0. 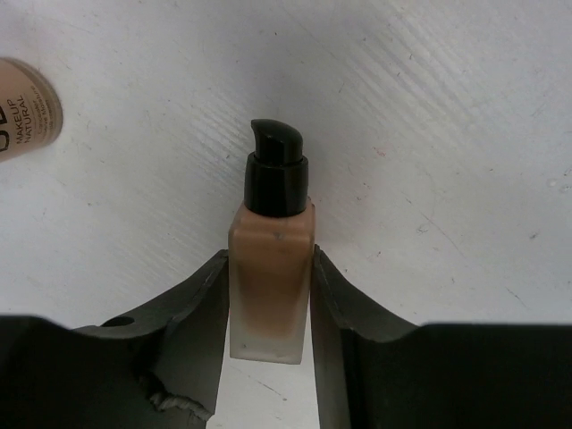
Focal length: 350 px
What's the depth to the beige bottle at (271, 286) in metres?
0.133
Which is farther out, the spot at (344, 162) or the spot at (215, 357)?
spot at (344, 162)
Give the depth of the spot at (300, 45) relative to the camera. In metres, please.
0.125
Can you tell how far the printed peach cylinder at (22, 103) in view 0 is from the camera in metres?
0.123
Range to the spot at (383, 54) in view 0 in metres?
0.124
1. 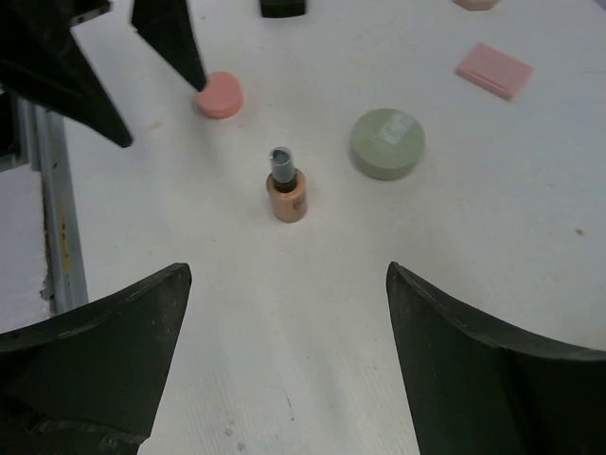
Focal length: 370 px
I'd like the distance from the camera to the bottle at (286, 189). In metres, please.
0.333
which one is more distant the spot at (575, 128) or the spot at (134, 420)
spot at (575, 128)
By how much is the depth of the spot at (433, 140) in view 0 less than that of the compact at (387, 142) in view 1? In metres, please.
0.247
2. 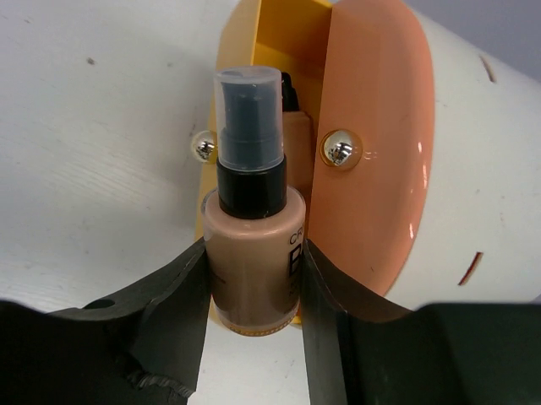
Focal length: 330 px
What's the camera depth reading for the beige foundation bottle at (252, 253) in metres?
0.109
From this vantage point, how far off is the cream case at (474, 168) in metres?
0.163
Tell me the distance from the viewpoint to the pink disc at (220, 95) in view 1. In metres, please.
0.433
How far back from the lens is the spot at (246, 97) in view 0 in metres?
0.135
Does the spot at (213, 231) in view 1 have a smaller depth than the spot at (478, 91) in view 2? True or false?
False
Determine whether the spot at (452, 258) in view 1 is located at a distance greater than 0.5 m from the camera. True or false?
False
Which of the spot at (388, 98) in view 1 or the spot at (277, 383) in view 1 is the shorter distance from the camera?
spot at (277, 383) in view 1
